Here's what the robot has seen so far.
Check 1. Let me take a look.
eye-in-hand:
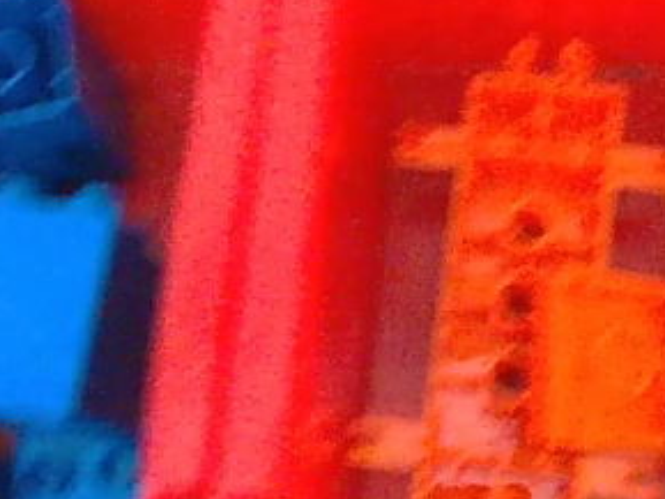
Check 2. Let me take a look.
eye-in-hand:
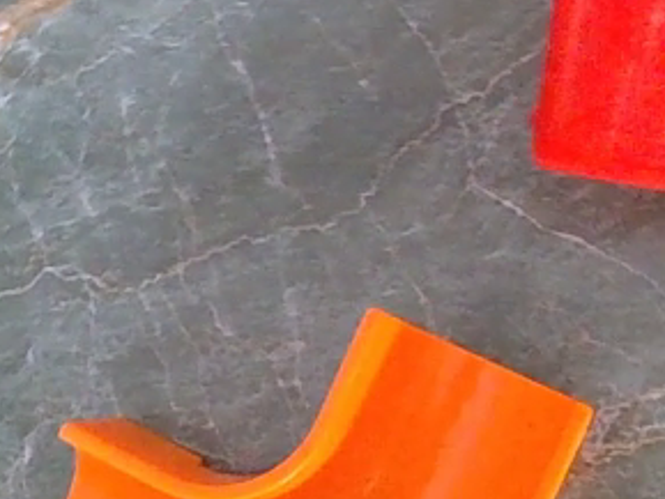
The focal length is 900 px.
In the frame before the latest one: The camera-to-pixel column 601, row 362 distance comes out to 164 millimetres.
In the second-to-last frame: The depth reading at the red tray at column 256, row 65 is 144 millimetres.
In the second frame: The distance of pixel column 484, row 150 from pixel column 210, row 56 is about 46 millimetres.
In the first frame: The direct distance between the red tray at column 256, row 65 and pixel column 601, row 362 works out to 82 millimetres.
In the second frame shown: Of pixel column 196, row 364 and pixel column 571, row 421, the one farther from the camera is pixel column 196, row 364.
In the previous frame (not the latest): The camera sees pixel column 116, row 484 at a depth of 183 millimetres.
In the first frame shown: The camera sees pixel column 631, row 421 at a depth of 162 millimetres.
